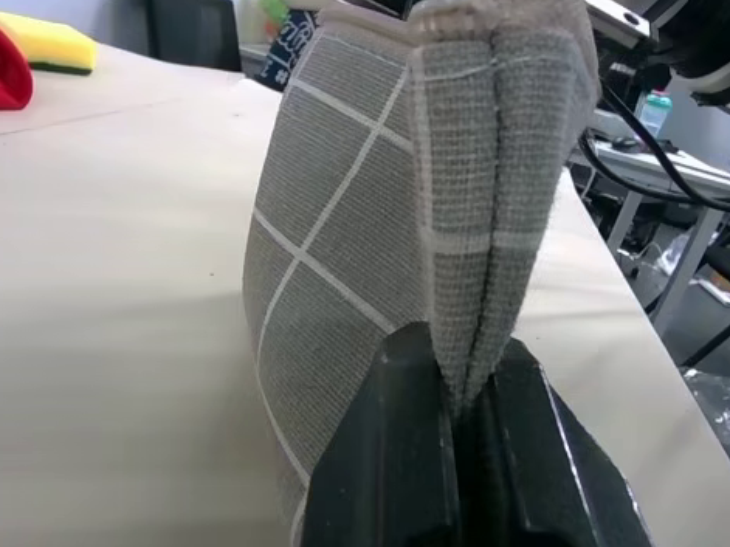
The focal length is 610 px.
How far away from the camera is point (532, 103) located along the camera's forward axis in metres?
0.068

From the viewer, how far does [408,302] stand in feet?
0.378

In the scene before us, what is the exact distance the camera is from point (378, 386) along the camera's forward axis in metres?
0.066

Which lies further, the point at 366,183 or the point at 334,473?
the point at 366,183

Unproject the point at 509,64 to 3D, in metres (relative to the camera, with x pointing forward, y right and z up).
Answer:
(0.068, 0.016, 0.023)

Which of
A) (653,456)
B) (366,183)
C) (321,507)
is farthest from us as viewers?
(653,456)

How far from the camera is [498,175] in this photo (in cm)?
6.8

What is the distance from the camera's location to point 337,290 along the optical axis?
130 mm

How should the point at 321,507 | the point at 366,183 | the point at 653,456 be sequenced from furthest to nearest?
1. the point at 653,456
2. the point at 366,183
3. the point at 321,507

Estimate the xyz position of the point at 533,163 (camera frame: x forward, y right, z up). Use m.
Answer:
(0.068, 0.019, 0.012)

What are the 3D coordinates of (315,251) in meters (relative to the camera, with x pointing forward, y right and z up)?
(0.139, -0.011, 0.005)

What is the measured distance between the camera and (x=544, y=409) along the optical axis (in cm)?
6.4

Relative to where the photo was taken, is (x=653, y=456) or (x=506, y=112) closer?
(x=506, y=112)

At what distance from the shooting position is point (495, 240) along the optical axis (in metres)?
0.068

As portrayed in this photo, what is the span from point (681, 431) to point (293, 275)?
0.186 meters

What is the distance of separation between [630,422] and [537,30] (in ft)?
0.685

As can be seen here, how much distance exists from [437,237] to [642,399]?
0.747ft

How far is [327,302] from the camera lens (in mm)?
132

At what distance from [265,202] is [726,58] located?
217 mm

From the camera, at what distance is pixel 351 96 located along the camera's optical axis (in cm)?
14.6

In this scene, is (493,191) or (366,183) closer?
(493,191)

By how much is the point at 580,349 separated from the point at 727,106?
0.440 feet
